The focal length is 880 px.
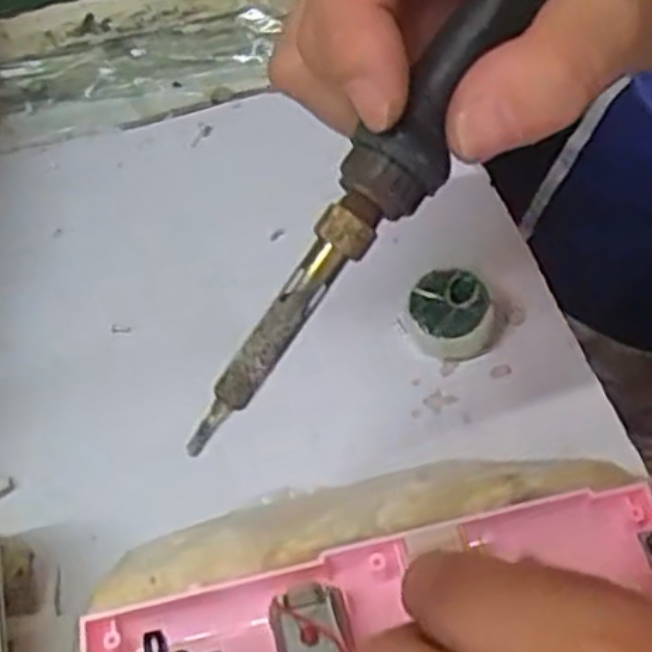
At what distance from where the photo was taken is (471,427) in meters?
0.32

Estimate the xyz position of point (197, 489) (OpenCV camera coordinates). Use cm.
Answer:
(-4.4, 5.6, 31.2)

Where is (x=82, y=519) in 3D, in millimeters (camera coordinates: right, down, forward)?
(-83, 65, 309)

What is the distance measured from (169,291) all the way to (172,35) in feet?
0.46

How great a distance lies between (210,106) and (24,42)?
0.323 ft

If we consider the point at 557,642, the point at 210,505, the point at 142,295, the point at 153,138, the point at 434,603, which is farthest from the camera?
the point at 153,138

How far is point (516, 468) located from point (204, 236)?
17.6 cm

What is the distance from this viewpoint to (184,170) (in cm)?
39.4

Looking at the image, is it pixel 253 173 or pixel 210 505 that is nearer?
pixel 210 505

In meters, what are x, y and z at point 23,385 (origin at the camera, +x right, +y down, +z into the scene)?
(-0.115, 0.022, 0.340)

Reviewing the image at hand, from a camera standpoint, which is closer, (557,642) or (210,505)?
(557,642)

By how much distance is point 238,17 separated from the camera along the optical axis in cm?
42.1

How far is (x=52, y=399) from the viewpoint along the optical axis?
336 millimetres

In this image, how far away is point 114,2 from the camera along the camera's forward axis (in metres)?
0.44

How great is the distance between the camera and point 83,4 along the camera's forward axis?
0.44 m

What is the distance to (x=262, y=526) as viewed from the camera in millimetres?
257

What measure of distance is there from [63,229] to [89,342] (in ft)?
0.19

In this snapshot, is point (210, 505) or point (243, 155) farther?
point (243, 155)

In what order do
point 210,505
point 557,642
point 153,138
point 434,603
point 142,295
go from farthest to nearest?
1. point 153,138
2. point 142,295
3. point 210,505
4. point 434,603
5. point 557,642

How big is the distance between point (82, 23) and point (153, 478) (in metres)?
0.24

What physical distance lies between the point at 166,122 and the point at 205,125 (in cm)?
2.0

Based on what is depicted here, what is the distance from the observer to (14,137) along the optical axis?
411mm

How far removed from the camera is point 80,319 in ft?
1.17
